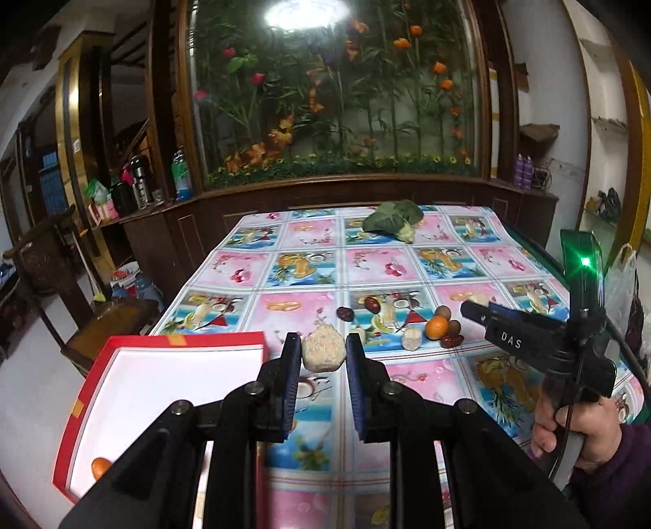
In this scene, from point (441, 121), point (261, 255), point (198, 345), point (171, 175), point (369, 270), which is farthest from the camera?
point (171, 175)

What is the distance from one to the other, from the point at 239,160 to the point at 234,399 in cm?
150.2

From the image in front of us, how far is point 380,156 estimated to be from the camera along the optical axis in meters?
1.300

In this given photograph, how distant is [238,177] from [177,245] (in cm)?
56.9

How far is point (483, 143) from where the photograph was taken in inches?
44.89

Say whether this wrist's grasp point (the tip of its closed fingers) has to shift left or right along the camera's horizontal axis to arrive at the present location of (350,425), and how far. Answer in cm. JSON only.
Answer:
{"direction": "right", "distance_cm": 2.7}

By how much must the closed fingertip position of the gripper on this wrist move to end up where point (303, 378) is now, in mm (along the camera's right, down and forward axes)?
(-22, 82, 139)

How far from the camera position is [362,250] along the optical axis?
0.521 metres

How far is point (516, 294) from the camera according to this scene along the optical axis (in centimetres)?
34.9

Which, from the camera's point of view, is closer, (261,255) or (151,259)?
(261,255)

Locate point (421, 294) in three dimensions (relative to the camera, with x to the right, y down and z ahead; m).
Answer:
(0.157, 0.030, 0.379)

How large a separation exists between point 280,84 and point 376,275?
1.263m

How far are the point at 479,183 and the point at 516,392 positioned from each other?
1.418 m

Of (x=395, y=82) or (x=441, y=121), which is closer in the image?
(x=395, y=82)

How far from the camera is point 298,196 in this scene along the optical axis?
1.337 metres

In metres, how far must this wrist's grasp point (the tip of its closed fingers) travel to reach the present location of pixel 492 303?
0.199

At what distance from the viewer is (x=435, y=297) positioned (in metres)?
0.368

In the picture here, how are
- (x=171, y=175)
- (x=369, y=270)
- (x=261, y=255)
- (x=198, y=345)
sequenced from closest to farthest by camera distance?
(x=198, y=345), (x=369, y=270), (x=261, y=255), (x=171, y=175)

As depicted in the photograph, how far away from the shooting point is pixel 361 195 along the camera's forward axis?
1.330 metres

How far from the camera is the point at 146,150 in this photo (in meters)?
1.370

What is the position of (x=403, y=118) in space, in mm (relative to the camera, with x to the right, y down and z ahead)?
(461, -904, 1192)

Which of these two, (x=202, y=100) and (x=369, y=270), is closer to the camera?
(x=369, y=270)

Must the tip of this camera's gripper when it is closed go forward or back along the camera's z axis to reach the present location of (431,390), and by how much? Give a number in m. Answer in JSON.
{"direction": "forward", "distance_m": 0.105}

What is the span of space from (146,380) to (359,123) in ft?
4.754

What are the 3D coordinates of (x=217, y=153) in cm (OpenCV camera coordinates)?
(-64.5, -74.3, 130.2)

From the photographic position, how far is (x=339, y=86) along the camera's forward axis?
1.082 meters

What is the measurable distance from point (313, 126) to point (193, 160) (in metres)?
0.732
